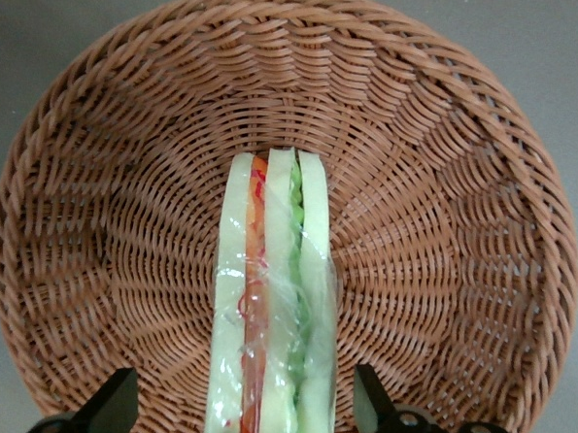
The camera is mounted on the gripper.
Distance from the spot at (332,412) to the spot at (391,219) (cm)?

10.9 cm

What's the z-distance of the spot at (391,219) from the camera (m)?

0.210 m

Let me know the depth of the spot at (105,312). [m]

0.243 m

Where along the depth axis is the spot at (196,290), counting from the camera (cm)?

23.2 cm

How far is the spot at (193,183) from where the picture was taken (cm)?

22.0 cm

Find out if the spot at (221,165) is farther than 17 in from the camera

no

